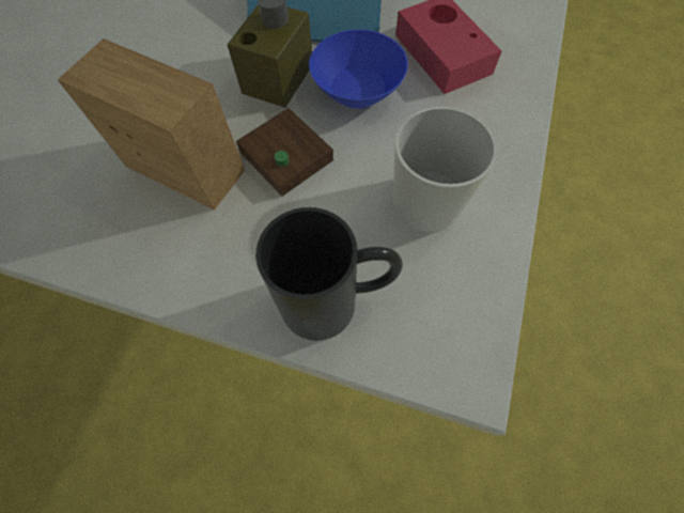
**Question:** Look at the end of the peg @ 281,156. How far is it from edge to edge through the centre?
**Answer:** 1.3 centimeters

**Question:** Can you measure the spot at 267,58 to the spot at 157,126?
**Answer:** 15.7 centimeters

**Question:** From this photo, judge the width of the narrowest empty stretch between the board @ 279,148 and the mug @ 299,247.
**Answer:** 8.7 centimeters

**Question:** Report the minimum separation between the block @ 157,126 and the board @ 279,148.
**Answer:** 0.9 centimeters

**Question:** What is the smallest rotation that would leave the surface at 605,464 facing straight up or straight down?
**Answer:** 0 degrees

